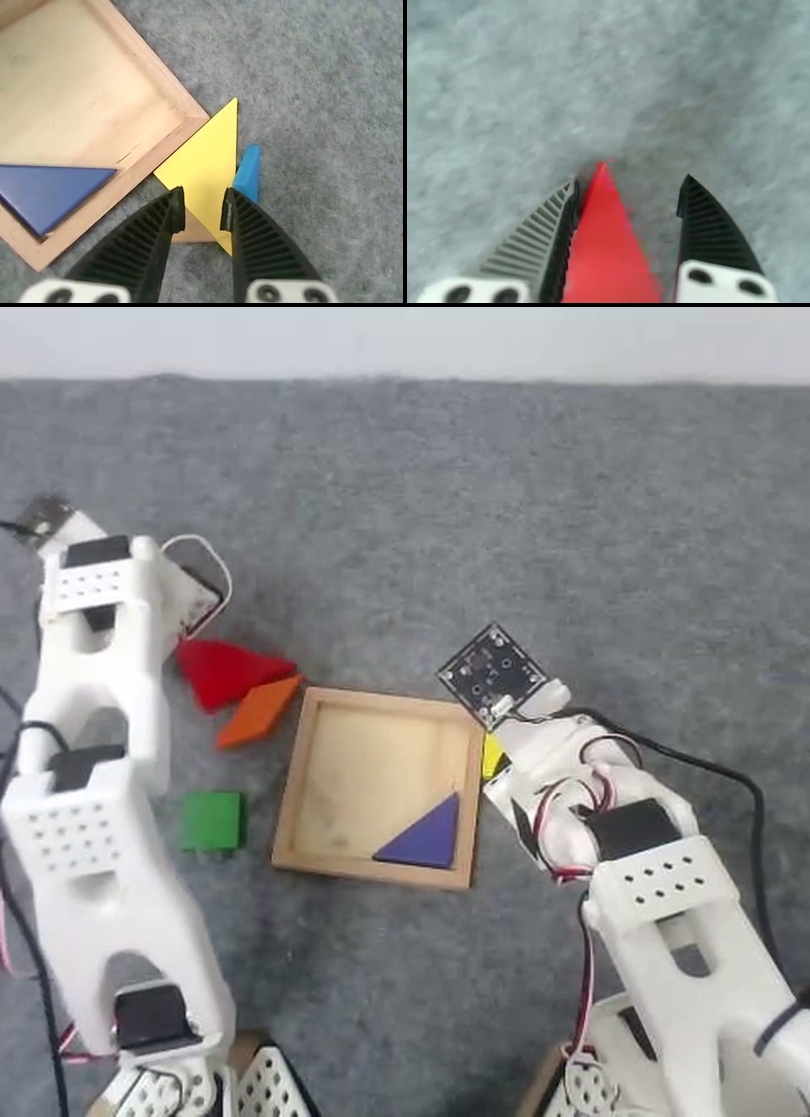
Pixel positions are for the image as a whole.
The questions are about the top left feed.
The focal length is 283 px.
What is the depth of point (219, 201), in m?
0.17
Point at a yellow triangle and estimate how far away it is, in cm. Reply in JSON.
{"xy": [205, 158], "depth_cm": 17.0}
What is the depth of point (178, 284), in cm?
16.3
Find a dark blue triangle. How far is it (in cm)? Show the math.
Pixel: (51, 190)
Endpoints: (56, 228), (58, 166)
Apparent size = sqrt((58 - 56)^2 + (228 - 166)^2) = 62 px
Real size: about 3.1 cm
Depth = focal length * real size / apparent size = 283 * 3.1 / 62 = 14.2 cm
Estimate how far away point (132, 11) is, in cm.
17.6
